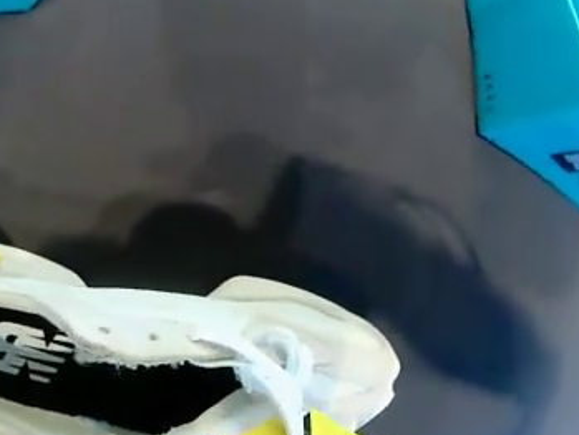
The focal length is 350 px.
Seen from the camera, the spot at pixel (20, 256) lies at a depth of 15.8 cm.
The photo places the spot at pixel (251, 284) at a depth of 20.8 cm.
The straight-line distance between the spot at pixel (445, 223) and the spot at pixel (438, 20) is 22.7 cm.
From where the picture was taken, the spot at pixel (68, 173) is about 18.6 cm away.
